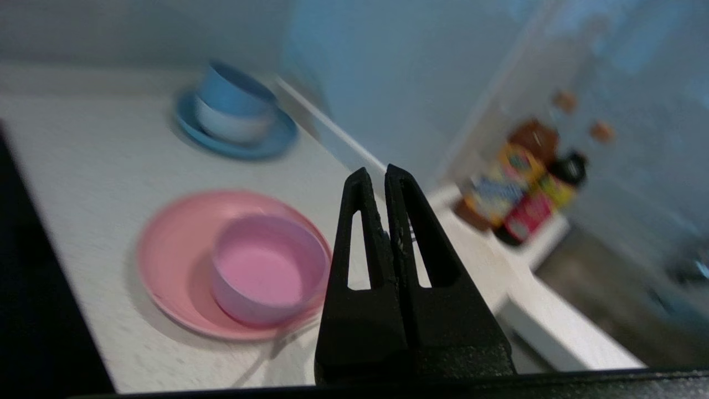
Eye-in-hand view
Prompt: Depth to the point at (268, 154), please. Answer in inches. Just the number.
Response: 22.8

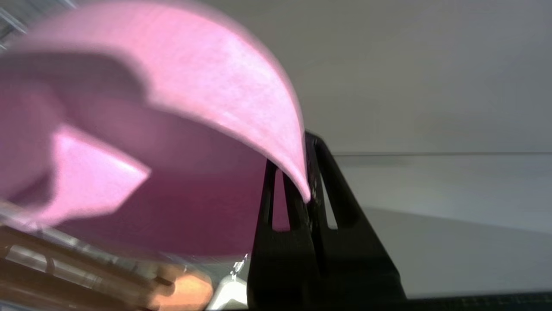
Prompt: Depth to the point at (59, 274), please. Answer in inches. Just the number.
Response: 5.6

